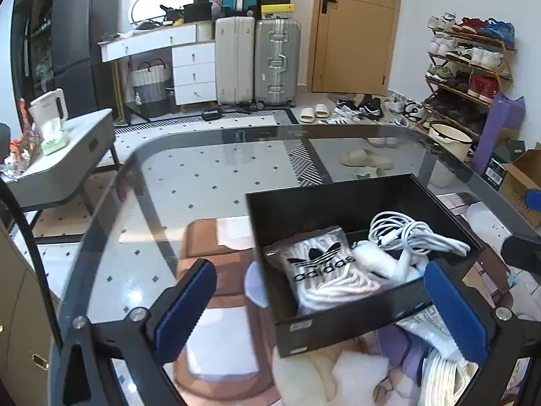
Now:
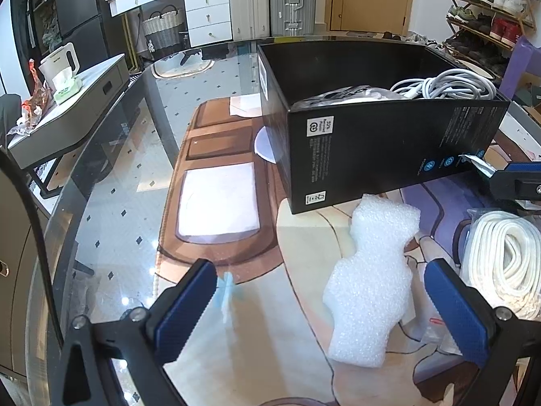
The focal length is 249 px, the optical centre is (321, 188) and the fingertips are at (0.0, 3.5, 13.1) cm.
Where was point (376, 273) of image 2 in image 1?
out of view
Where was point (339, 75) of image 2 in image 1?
[321, 212]
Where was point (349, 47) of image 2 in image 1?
[331, 188]
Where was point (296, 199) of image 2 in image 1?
[283, 351]
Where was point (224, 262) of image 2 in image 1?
[233, 397]
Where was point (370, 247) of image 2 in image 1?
[347, 389]
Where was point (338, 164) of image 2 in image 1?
[318, 332]
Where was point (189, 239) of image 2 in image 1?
[201, 376]
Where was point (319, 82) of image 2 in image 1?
[303, 216]
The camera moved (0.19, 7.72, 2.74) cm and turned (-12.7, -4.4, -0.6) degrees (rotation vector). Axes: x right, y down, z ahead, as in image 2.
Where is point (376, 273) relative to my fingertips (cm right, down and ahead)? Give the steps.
Same point in image 1: out of view, so can't triangulate
Estimated depth ≈ 11.1 cm
Right of the camera ≈ 2.6 cm
Down from the camera ≈ 4.0 cm
Offset = (right, down, depth) - fingertips = (2.6, 4.0, 11.1) - (0.0, 3.5, 13.1) = (2.6, 0.5, -2.0) cm
Between the fingers? maybe
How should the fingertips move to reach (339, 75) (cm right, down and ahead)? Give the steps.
Same point in image 1: (321, 212)
Lens distortion: too large to triangulate
Estimated depth ≈ 21.3 cm
Right of the camera ≈ 1.6 cm
Down from the camera ≈ -10.4 cm
Offset = (right, down, depth) - fingertips = (1.6, -10.4, 21.3) - (0.0, 3.5, 13.1) = (1.6, -13.9, 8.2) cm
Between the fingers? no
